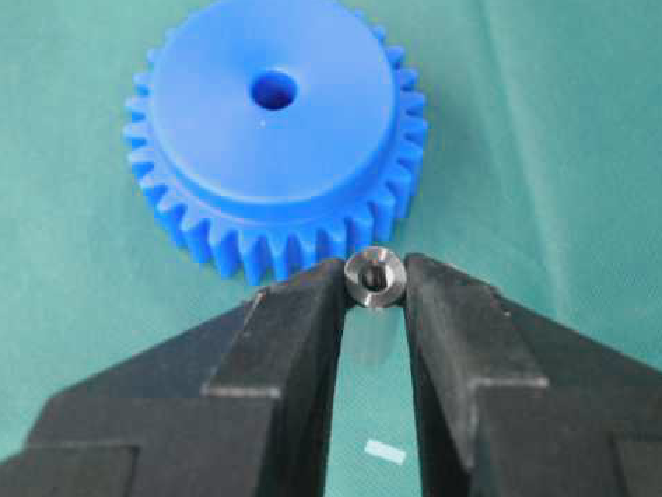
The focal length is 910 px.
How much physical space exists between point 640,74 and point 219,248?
15.2 centimetres

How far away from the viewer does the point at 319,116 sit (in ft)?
0.833

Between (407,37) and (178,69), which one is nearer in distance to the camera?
(178,69)

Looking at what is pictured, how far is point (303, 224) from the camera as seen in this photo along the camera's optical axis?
257mm

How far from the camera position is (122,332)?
27.6 centimetres

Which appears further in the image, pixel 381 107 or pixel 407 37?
pixel 407 37

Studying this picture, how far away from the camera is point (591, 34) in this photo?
0.303 m

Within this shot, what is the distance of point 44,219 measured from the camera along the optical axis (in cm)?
28.6

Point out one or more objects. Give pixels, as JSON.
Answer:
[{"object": "small metal ring", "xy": [375, 279]}]

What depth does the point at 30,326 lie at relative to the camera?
27.6 cm

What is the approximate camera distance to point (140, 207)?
0.287 m

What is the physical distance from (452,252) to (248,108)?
0.078 meters

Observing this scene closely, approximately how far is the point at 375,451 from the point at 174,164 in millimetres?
100

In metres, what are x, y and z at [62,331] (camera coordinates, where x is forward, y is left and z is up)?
(0.276, 0.080, -0.025)

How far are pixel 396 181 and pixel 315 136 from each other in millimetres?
28

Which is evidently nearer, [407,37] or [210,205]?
[210,205]

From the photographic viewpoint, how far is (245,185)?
24.8 cm

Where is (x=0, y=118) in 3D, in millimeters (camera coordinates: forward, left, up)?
(295, 105, 42)
